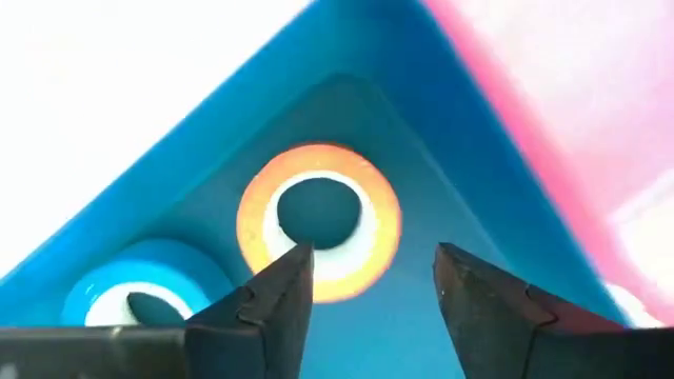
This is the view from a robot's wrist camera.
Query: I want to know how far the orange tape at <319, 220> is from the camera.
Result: 15.7 cm
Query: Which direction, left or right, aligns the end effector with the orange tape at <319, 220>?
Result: Left
